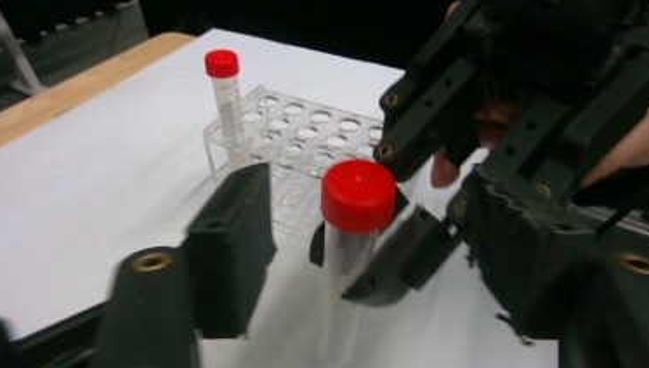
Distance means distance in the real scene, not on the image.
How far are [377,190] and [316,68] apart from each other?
1.386 ft

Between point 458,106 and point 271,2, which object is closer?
point 458,106

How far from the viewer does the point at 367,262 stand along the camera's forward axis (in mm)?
123

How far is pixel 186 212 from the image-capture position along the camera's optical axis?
313 mm

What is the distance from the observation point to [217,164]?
35.8 cm

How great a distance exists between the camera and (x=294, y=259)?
0.923 ft

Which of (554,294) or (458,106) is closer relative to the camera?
(554,294)

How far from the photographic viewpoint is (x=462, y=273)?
273 millimetres

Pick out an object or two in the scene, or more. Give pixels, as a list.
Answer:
- clear rack (314, 136)

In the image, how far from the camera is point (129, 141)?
14.97 inches

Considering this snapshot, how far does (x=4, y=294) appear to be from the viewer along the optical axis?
0.847ft

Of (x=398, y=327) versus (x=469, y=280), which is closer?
(x=398, y=327)

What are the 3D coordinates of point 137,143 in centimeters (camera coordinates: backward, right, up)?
(-37.9, -18.6, 4.1)

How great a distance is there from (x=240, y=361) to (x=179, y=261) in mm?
184

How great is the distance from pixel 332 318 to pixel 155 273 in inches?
3.70

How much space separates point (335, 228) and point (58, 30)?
2.538 meters

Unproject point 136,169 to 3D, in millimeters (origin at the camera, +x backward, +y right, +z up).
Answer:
(-351, -173, 14)

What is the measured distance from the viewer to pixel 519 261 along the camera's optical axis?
7.0 cm
